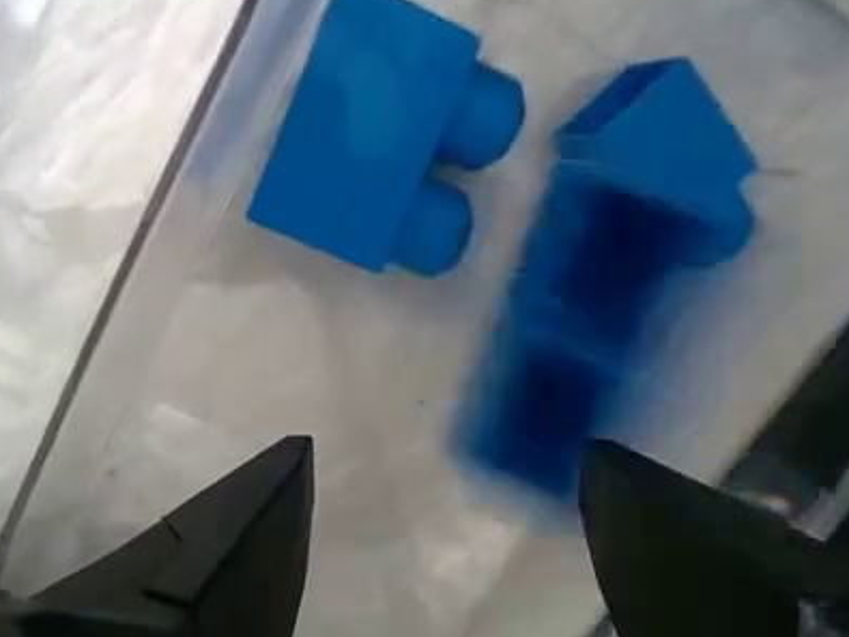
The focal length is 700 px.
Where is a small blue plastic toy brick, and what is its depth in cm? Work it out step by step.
Location: (400, 106)
Opposite edges: (342, 259), (443, 19)
Apparent size = √((443 - 342)² + (259 - 19)²) = 260 px
Real size ≈ 6.5 cm
Depth = focal length · real size / apparent size = 700 · 6.5 / 260 = 17.5 cm
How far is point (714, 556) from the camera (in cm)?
6.7
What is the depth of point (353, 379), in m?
0.237
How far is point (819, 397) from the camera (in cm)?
26.0
